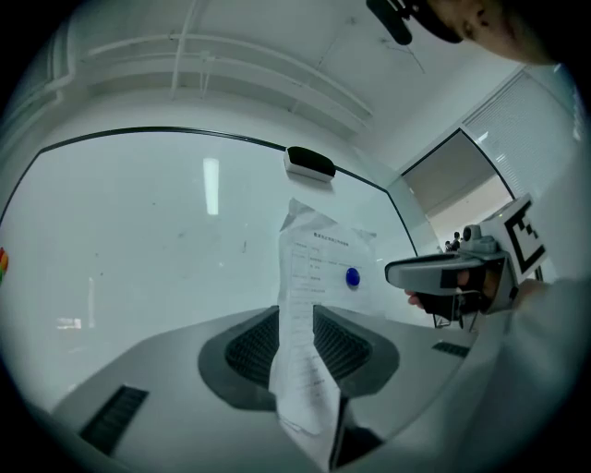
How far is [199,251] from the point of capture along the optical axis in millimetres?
134

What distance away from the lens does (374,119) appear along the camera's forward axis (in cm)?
155.7

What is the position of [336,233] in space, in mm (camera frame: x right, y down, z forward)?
(73, -5, 247)

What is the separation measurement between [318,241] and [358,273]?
0.298ft

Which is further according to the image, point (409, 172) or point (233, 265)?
point (409, 172)

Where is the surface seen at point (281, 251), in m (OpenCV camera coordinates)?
(-0.020, 0.020, 0.181)

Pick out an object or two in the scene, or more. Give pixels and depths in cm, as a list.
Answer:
- paper (309,278): 18.4 cm

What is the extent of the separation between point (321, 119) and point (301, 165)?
2.11 meters

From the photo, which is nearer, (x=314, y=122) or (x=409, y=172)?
(x=409, y=172)

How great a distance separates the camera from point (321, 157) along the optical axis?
272 mm

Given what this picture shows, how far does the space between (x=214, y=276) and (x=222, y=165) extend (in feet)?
0.55

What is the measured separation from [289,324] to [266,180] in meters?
0.21

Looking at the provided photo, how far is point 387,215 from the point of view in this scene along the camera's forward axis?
40.4 centimetres

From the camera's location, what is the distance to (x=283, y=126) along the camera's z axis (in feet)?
3.44

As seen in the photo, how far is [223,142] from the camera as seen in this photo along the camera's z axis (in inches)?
8.35

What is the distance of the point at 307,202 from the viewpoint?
0.24m

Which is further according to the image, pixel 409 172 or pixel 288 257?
pixel 409 172

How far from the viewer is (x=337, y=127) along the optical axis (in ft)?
5.80
